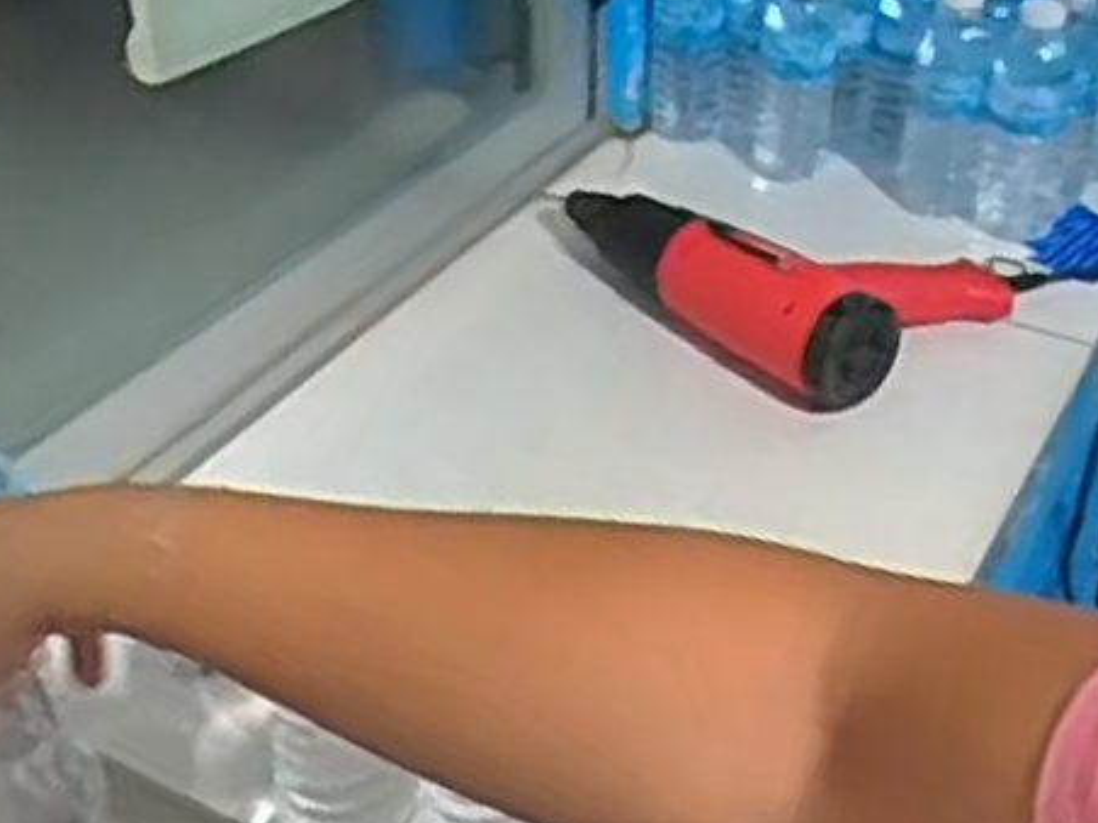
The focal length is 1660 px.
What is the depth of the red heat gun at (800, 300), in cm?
109.8
